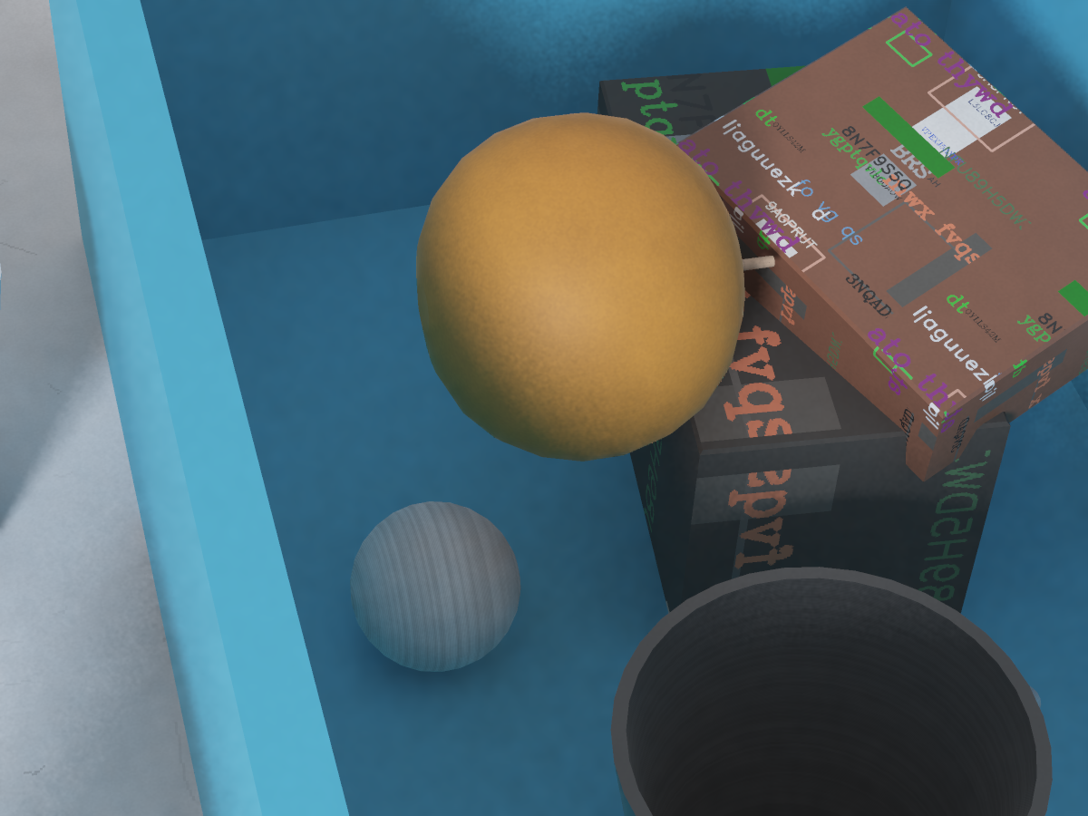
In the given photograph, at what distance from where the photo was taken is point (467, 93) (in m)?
0.661

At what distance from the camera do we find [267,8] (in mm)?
622

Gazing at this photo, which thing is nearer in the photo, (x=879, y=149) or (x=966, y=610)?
(x=879, y=149)

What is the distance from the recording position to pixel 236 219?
672 mm

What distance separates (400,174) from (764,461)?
0.183 metres

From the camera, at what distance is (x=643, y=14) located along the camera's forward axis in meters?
0.657

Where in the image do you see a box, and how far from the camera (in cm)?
[910,232], 54.5 cm

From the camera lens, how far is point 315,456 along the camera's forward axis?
0.621 m

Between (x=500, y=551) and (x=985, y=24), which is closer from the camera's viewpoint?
(x=500, y=551)

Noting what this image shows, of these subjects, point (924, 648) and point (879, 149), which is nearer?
point (924, 648)

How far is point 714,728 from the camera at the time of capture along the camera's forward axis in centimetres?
52.0

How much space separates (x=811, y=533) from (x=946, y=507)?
0.104 ft

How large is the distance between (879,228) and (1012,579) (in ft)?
0.356

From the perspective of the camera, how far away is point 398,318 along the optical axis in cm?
65.6

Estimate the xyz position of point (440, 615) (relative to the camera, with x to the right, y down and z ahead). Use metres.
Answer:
(-0.024, 0.047, 0.550)

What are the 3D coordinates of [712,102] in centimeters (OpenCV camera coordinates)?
(4.2, -7.7, 61.1)

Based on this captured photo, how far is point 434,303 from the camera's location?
51.1cm

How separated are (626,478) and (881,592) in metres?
0.130
